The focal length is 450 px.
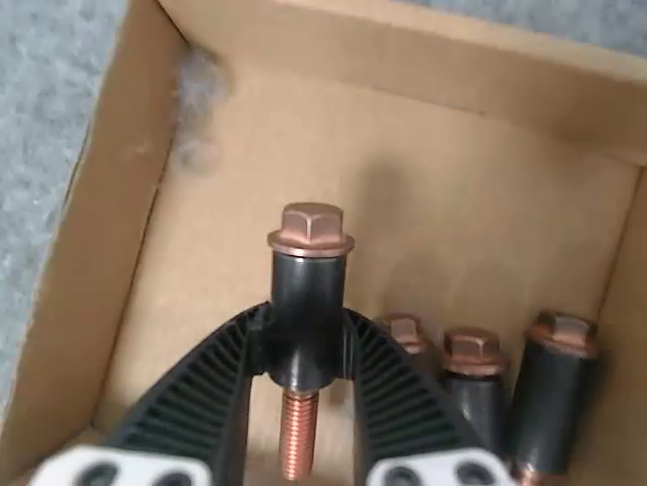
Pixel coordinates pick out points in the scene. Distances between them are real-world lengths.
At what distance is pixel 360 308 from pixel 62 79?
15.1 centimetres

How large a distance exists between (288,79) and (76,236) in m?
0.09

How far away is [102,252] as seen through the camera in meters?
0.14

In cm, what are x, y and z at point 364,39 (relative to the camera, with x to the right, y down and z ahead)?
(0.9, -5.9, 13.4)

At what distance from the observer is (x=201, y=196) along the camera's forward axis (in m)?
0.16

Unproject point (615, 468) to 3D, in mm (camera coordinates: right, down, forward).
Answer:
(74, 59, 119)

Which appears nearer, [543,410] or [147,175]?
[543,410]

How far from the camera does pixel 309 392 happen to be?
0.11m

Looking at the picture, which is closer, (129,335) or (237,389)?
(237,389)

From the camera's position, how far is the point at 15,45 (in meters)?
0.19

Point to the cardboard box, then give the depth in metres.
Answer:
(122,274), 0.157 metres

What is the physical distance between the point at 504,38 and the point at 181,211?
0.12 m

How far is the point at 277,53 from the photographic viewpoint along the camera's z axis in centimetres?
15.7

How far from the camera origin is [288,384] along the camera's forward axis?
113mm

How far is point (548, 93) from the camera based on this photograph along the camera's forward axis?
0.13 meters

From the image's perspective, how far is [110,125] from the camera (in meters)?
0.14

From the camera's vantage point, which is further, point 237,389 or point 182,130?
point 182,130

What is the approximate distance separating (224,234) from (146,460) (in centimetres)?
9.5
